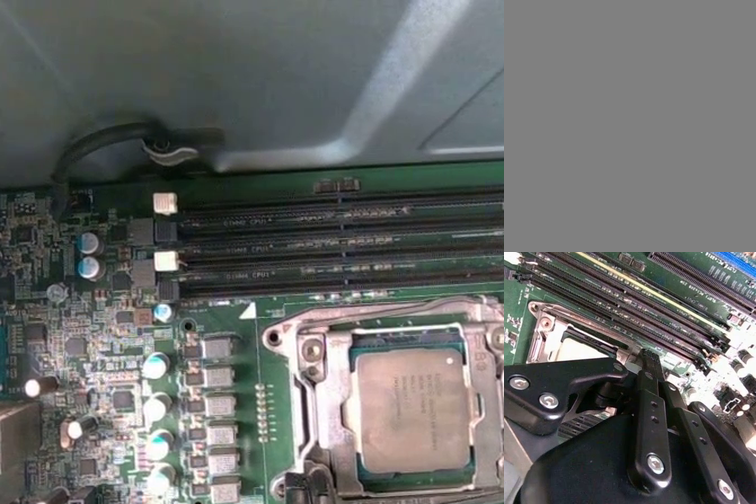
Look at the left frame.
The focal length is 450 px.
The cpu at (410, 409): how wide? approx. 4.5 cm
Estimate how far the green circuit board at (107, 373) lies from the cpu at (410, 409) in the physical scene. approx. 11.2 cm
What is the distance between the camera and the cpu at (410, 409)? approx. 15.8 cm
